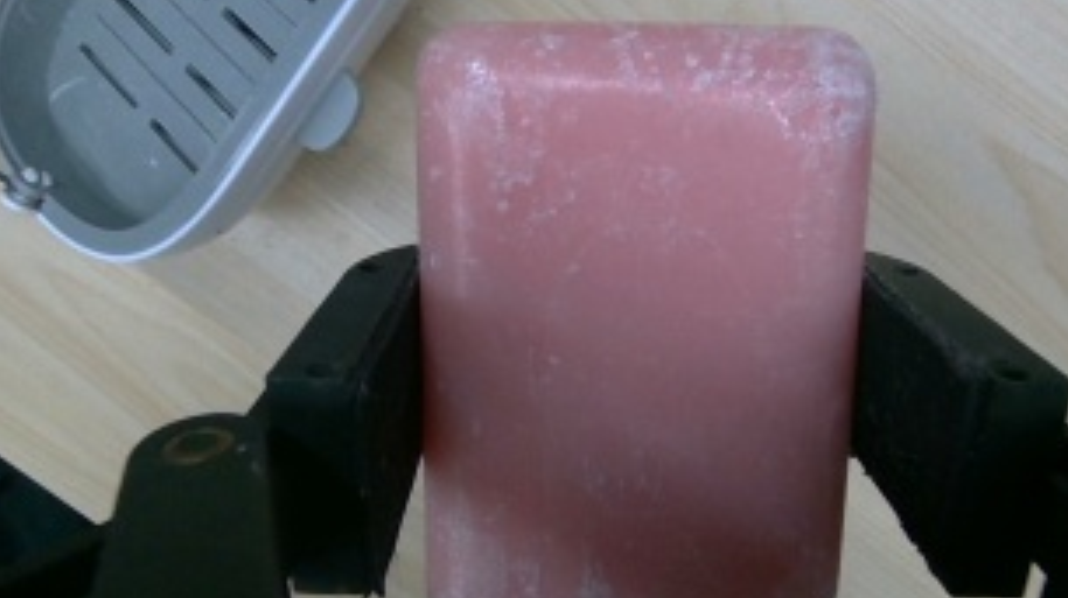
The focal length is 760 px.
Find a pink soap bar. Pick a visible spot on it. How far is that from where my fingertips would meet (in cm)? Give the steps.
Where the fingertips would meet: pixel (626, 299), depth ≈ 11.2 cm
Pink soap bar: pixel (646, 152), depth ≈ 7.9 cm
Ahead = object depth - fingertip depth = 7.9 - 11.2 = -3.3 cm
Right of the fingertips ≈ -0.1 cm
Down from the fingertips ≈ -1.7 cm
Distance = sqrt(ahead^2 + right^2 + down^2) = sqrt((-3.3)^2 + (-0.1)^2 + (-1.7)^2) = 3.7 cm
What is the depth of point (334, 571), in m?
0.074
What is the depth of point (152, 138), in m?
0.182
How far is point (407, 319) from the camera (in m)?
0.085
